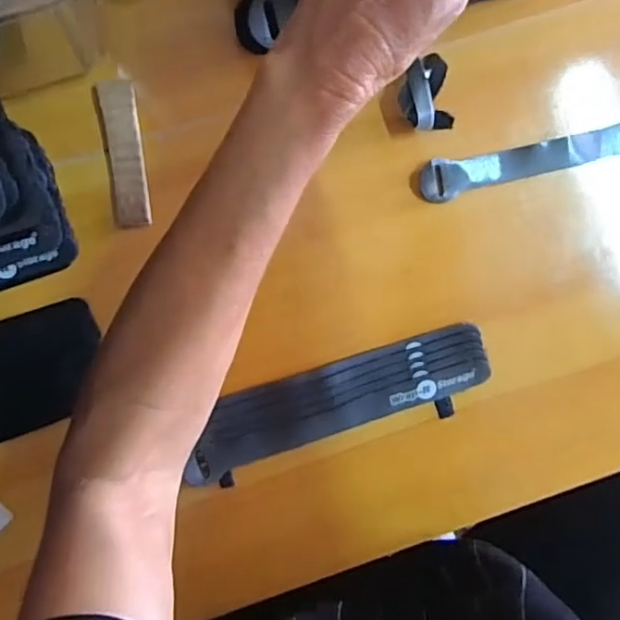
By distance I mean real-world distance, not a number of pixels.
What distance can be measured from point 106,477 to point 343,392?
0.511 feet

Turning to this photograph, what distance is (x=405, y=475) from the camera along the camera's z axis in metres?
0.39

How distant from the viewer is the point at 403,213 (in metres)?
0.38

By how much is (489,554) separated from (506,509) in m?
0.03

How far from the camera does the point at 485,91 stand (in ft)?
1.23

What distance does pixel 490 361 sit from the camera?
39.4cm

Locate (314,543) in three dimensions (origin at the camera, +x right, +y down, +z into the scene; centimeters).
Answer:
(0.2, 15.0, 38.9)

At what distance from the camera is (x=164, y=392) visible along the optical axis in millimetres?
274

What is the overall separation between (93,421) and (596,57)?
0.37m

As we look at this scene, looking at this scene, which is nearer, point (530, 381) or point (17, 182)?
point (17, 182)

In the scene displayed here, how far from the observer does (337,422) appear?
382 mm

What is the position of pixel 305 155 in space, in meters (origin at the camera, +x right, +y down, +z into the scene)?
(-0.002, -0.069, 0.264)

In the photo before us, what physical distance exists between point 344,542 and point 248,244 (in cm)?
22.3

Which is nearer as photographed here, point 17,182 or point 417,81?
point 17,182

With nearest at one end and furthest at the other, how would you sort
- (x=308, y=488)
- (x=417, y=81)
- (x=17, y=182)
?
(x=17, y=182)
(x=417, y=81)
(x=308, y=488)

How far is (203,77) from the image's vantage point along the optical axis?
39.4 centimetres

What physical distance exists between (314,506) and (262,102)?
25.6 cm

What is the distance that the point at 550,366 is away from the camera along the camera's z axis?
1.297 ft

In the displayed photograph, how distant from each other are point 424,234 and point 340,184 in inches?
2.50

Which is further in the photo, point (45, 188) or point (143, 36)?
point (143, 36)

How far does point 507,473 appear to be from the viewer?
1.282ft

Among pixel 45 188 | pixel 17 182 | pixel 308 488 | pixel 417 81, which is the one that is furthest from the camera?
pixel 308 488

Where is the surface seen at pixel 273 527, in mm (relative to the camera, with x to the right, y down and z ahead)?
(-24, 138, 385)
